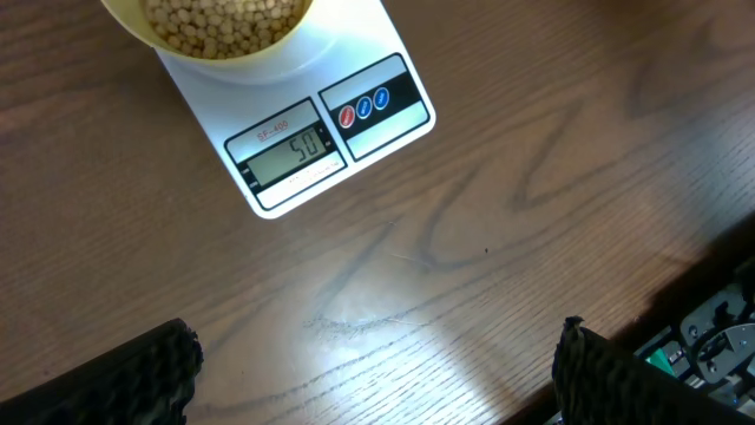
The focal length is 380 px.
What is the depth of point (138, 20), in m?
0.21
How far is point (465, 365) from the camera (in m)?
0.32
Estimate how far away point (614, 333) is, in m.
0.34
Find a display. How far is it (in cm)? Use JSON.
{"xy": [297, 151], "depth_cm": 27.0}
